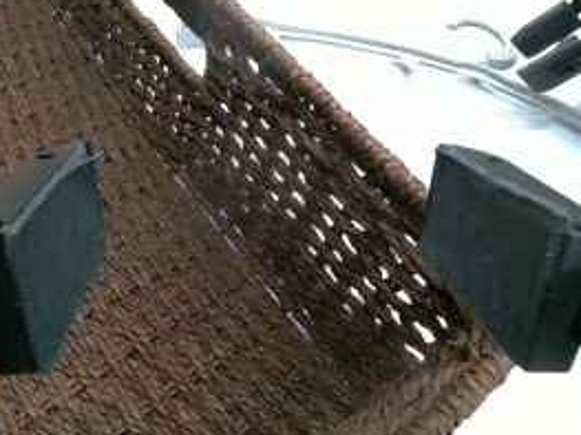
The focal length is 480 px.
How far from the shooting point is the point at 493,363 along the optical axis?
0.393ft

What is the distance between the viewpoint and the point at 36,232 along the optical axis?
77 mm

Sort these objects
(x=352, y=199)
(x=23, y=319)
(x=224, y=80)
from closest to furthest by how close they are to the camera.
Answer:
(x=23, y=319)
(x=352, y=199)
(x=224, y=80)

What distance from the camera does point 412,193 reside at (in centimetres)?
14.6

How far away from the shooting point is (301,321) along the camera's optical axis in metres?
0.233

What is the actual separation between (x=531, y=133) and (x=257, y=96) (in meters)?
0.266

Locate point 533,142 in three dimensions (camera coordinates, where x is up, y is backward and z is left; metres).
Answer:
(0.054, -0.365, -0.173)

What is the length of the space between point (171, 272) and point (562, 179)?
27.6cm

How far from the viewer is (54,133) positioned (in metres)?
0.260

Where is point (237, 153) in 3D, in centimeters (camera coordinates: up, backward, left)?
(2.8, -21.2, 2.4)

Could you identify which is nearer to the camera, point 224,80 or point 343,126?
point 343,126

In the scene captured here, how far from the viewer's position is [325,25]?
0.383 m

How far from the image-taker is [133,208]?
0.808 ft

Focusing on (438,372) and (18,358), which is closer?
(18,358)

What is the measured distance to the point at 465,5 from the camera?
45.2 cm

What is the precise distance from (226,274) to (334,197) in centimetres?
8.9

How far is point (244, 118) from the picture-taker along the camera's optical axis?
0.196 meters

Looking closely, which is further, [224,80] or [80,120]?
[80,120]

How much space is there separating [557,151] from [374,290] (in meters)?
0.258

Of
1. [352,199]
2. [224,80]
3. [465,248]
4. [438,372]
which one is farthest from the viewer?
[224,80]

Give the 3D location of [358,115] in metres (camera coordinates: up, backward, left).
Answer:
(0.070, -0.336, -0.046)

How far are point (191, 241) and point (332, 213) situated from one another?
0.313ft

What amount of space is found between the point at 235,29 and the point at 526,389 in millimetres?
221
